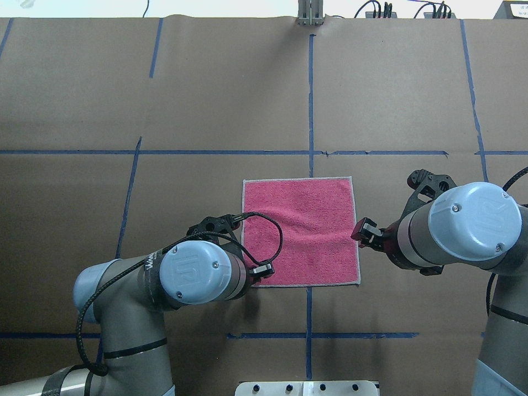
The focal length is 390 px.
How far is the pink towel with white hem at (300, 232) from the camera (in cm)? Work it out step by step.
Real span ≈ 24.0 cm
Endpoints: (299, 177), (301, 286)
Span in pixels = √((301 − 299)² + (286 − 177)²) = 109 px
Distance from the camera = focal length × real span ÷ span in pixels = 390 × 24.0 ÷ 109 = 85.9 cm
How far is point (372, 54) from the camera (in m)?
0.999
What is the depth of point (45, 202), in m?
0.851
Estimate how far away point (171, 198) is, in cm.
85.6
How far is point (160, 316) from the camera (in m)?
0.501
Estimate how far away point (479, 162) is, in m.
0.893
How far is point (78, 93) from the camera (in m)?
0.948
